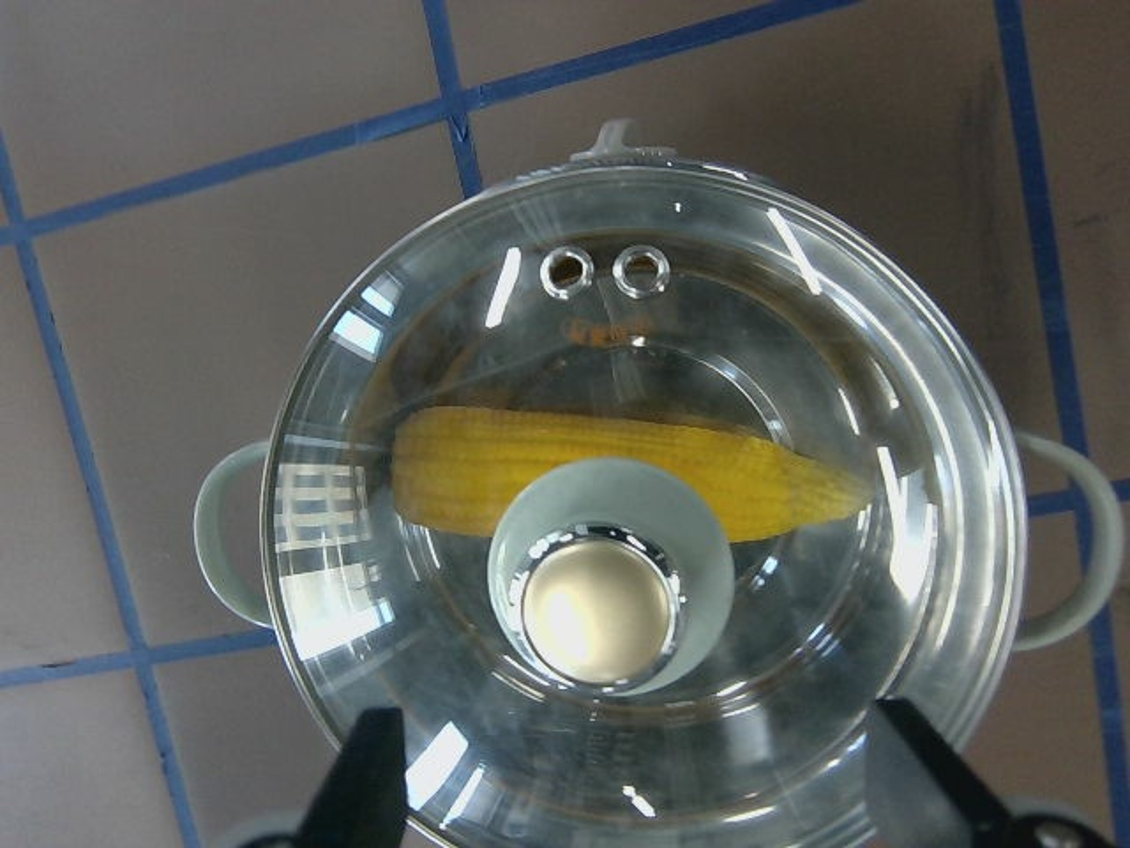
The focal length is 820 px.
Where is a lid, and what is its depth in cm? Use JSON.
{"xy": [606, 681], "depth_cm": 20.3}
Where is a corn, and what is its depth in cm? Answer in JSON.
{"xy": [465, 460], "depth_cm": 30.8}
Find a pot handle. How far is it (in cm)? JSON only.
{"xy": [230, 587], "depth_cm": 30.1}
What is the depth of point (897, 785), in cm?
13.3
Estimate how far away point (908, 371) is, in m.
0.250
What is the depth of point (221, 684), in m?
0.446
